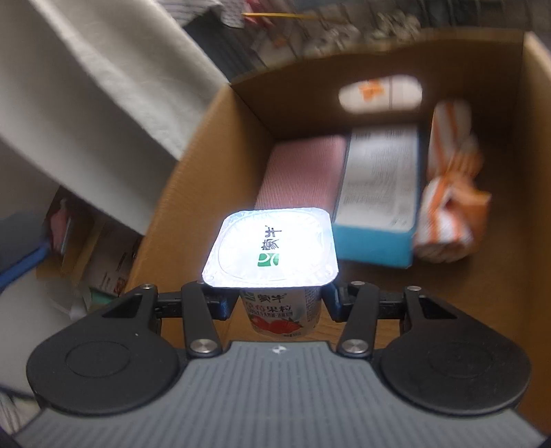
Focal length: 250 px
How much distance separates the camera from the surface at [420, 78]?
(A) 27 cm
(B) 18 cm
B
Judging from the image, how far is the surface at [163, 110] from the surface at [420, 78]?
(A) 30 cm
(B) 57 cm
B
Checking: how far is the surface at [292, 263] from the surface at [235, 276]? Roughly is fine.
2 cm
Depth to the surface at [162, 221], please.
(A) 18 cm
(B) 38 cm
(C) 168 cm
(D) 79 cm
A
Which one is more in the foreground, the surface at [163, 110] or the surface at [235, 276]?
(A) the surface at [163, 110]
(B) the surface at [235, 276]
B
